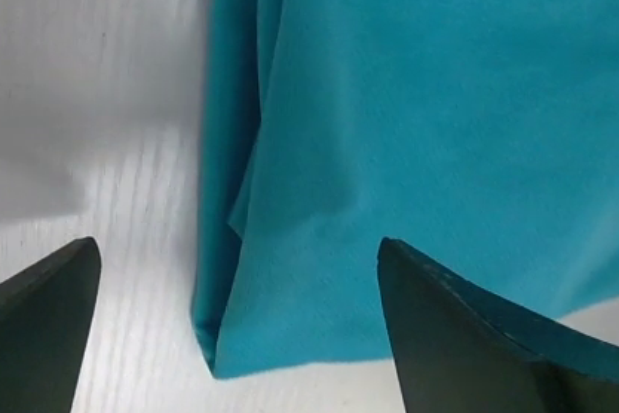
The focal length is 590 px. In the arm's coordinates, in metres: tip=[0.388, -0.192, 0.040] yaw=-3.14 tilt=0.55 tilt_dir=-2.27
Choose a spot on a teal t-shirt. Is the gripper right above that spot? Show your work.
Teal t-shirt: at (477, 86)
Spot straight below the gripper: (201, 203)
Error right in the image ≈ 0.089 m
Error up in the image ≈ 0.027 m
Image right, in the arm's axes = (cos(yaw), sin(yaw)) = (cos(-3.14), sin(-3.14)) = (-1.000, -0.002)
Image up, in the arm's axes = (-sin(yaw), cos(yaw)) = (0.002, -1.000)
Move = error right × image right + error up × image up = 0.089 × (-1.000, -0.002) + 0.027 × (0.002, -1.000) = (-0.089, -0.027) m
Goal = tip + move = (0.388, -0.192) + (-0.089, -0.027) = (0.299, -0.219) m
Length of the move = √((-0.089)² + (-0.027)²) = 0.093 m
Lined up (within 0.02 m)? 0.093 ≥ 0.02, so no
